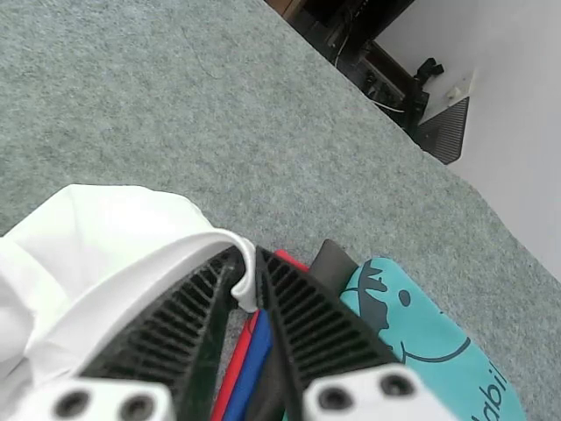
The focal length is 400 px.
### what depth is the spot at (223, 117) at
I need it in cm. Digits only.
30.2

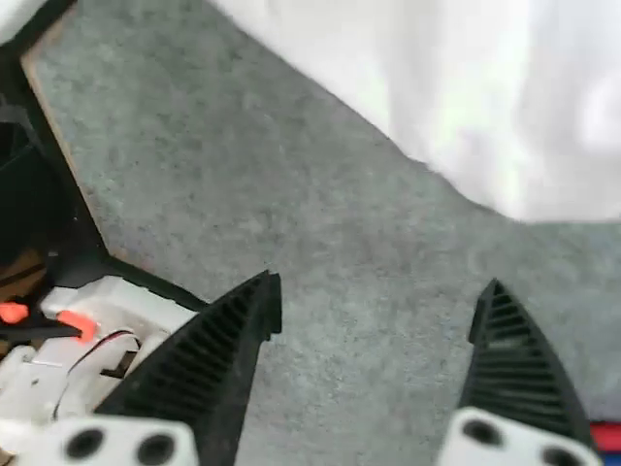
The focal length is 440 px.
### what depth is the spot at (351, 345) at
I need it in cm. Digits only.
23.5

